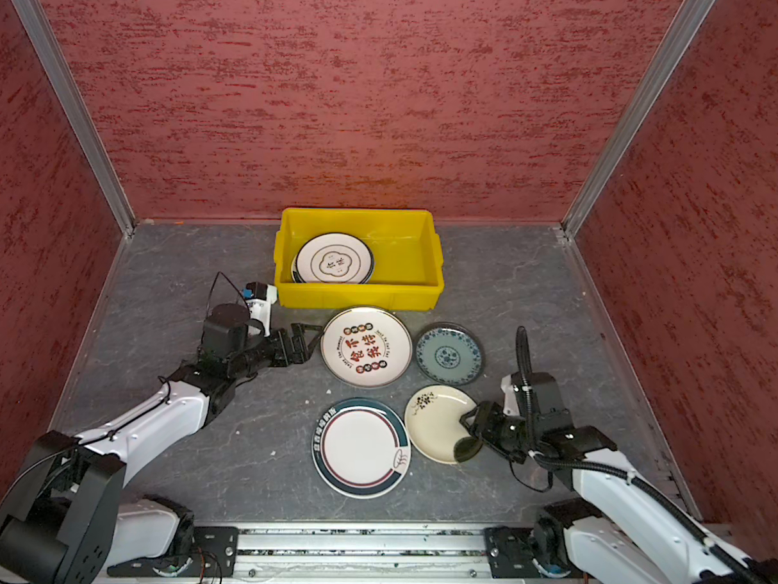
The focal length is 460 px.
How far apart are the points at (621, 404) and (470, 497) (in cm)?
38.9
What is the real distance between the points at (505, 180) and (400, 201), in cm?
26.8
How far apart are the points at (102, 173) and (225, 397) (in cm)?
74.2
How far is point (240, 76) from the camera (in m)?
0.96
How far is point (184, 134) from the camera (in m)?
1.07
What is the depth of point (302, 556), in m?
0.76
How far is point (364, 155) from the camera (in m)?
1.11
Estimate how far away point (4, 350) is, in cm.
80.4
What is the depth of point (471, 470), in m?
0.84
